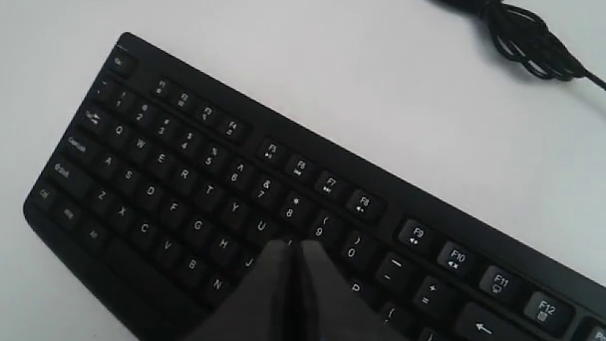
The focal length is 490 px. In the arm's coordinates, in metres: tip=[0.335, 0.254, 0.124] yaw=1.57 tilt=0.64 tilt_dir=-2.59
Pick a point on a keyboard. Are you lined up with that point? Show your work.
Keyboard: pixel (172, 174)
Spot straight below the gripper: (376, 281)
Gap right in the picture: about -0.117 m
Gap up in the picture: about 0.056 m
Picture right, in the arm's axes = (cos(yaw), sin(yaw)) = (cos(1.57), sin(1.57)) = (0.001, 1.000)
Picture up, in the arm's axes = (-sin(yaw), cos(yaw)) = (-1.000, 0.001)
Move = gap right * picture right + gap up * picture up = -0.117 * (0.001, 1.000) + 0.056 * (-1.000, 0.001) = (-0.056, -0.117) m
New position = tip + move = (0.335, 0.254) + (-0.056, -0.117) = (0.279, 0.137) m
Distance to move = sqrt((-0.056)^2 + (-0.117)^2) = 0.130 m
Lined up (within 0.02 m)? 0.130 >= 0.02, so no
